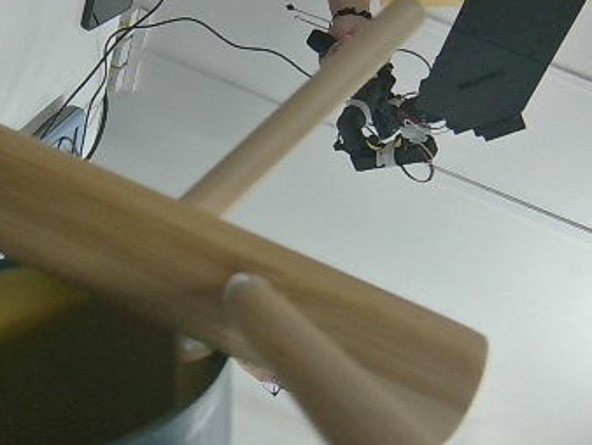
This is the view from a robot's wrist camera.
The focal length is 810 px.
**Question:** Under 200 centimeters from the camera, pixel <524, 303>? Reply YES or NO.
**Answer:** NO

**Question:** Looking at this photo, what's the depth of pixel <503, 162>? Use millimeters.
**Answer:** Looks like 2531 millimeters.

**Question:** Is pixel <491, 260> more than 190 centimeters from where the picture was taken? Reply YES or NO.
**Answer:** YES

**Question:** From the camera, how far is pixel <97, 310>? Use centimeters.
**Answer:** I'd say 17.9 centimeters.

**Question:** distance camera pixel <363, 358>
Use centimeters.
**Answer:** Estimated at 15.1 centimeters.

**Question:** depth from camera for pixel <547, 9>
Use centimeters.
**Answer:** 94.7 centimeters, roughly.

